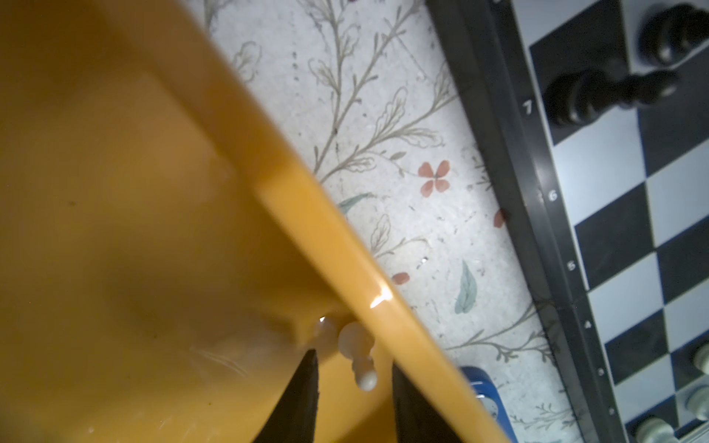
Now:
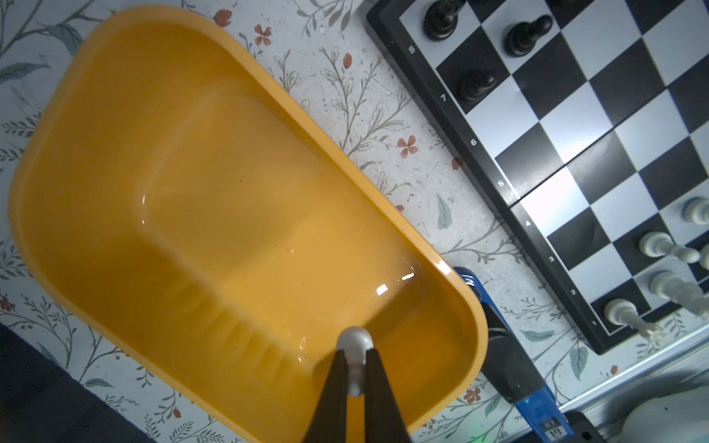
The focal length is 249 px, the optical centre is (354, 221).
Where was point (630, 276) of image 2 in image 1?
[674, 391]
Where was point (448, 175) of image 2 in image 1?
[486, 235]
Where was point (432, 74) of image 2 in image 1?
[520, 57]
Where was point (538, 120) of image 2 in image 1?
[646, 177]
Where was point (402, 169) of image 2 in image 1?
[419, 215]
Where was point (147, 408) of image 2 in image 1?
out of view
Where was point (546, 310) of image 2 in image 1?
[560, 417]
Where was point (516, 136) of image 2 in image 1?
[612, 197]
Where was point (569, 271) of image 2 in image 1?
[616, 387]
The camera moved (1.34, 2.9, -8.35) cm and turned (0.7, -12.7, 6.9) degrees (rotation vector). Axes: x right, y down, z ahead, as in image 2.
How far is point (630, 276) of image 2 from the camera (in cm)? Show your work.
In image 1: (674, 391)
Lens distortion: small, but non-square pixels can throw off triangulation
Estimated depth ≈ 17.5 cm
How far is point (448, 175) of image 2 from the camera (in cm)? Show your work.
In image 1: (486, 235)
Lens distortion: small
With the camera's turn undone = (486, 235) rotated by (-0.7, 12.7, -6.9) degrees = (569, 218)
Parallax in x = 569 − 448 = 121 px
Pixels from centre = 569 − 354 = 215 px
Depth = (focal length × move right − pixels from centre × move ahead) ÷ parallax = (249 × 1.34 − 215 × (-8.35)) ÷ 121 = (333.66 − (-1795.25)) ÷ 121 = 2128.91 ÷ 121 = 17.6 cm
